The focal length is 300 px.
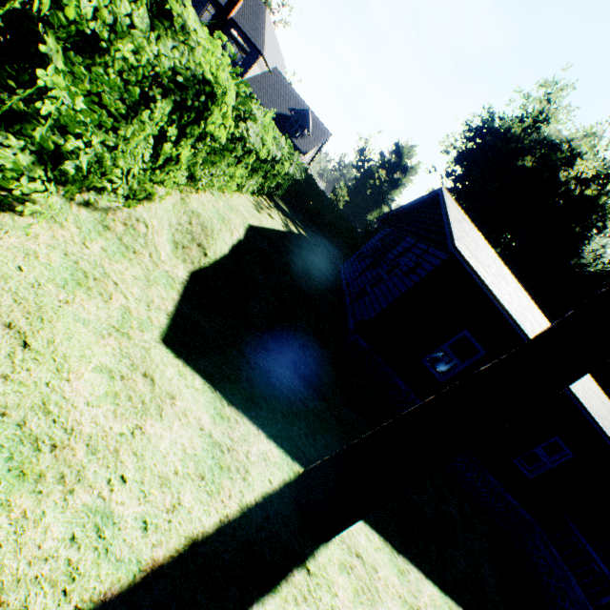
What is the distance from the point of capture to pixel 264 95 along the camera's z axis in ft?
116

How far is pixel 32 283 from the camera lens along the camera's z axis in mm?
3443

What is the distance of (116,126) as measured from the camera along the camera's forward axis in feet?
12.2

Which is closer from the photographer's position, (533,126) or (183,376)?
(183,376)

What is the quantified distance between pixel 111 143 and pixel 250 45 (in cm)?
3965

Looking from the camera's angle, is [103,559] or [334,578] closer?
[103,559]

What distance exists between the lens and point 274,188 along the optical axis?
14.3 m

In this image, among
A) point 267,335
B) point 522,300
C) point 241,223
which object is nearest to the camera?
point 267,335

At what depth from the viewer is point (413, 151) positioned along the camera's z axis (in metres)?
67.0

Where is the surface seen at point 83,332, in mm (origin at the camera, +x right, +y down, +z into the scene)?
(-2557, 313, 3520)

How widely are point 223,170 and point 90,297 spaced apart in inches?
209

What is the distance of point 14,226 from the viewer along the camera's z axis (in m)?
3.77

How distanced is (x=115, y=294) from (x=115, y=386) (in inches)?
60.0

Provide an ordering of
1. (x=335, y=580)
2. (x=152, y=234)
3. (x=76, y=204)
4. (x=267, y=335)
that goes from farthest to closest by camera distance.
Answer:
1. (x=267, y=335)
2. (x=152, y=234)
3. (x=76, y=204)
4. (x=335, y=580)

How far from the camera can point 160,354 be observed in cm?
420

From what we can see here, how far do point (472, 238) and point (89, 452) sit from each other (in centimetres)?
1108

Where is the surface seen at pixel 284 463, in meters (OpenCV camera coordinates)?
(-0.31, 2.41, 4.62)

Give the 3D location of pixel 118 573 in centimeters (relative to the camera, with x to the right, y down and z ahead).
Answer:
(-144, 208, 236)

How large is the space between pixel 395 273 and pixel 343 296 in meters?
3.36

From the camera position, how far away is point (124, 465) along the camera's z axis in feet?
9.53

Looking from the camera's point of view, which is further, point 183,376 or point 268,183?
point 268,183

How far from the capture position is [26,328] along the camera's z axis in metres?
3.06

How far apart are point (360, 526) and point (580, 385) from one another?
941cm
